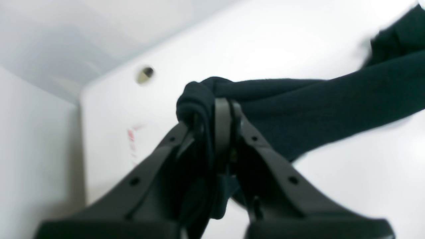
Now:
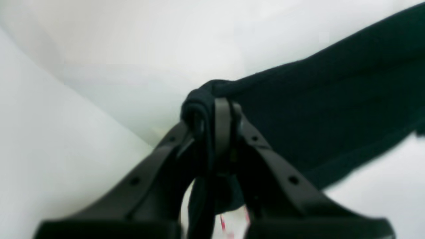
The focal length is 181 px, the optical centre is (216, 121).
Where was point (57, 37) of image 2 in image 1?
out of view
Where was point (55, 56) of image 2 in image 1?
out of view
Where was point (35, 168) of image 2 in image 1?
out of view
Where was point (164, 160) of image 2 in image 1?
on the gripper
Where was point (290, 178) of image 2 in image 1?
on the gripper
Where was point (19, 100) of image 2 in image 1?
out of view
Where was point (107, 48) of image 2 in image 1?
out of view
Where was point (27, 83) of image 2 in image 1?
out of view
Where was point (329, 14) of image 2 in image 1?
out of view
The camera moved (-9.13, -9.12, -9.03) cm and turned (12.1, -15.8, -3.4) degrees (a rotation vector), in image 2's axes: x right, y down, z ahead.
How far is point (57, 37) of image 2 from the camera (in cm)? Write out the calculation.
In image 1: out of view, so can't triangulate
Depth ≈ 42.3 cm
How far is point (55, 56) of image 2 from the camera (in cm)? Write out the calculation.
In image 1: out of view, so can't triangulate
Depth ≈ 45.0 cm
